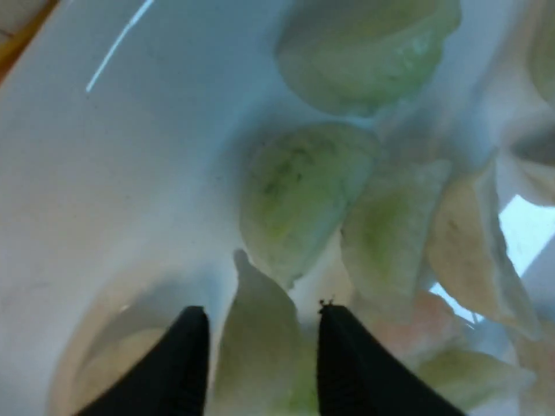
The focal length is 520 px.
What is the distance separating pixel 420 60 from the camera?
15.3 centimetres

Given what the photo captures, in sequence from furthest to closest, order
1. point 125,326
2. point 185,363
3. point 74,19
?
point 125,326, point 74,19, point 185,363

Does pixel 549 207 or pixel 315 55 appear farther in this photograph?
pixel 549 207

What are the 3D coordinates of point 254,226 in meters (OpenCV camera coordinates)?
(-0.007, 0.006, 0.158)

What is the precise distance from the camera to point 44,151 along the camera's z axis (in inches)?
5.63

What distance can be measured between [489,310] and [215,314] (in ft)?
0.287

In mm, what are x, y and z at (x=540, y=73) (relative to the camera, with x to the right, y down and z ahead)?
(86, -44, 176)

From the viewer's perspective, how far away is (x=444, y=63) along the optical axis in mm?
176

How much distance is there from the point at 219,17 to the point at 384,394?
12.0cm

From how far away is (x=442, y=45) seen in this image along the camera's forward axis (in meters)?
0.160

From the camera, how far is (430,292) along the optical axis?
0.567 feet

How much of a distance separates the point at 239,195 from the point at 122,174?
0.036 meters

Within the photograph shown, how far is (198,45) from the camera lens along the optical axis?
0.156m

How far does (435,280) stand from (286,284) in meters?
0.051

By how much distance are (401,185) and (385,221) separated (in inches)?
0.48

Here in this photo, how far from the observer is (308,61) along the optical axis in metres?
0.157

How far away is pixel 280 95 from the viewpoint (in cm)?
16.5

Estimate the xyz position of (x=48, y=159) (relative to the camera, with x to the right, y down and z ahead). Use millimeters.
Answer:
(-64, -14, 145)

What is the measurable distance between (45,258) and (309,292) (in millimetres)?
83

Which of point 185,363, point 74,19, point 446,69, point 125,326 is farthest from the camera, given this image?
point 446,69

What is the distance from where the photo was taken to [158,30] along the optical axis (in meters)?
0.152

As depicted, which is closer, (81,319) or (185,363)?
(185,363)

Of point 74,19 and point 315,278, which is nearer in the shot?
point 74,19
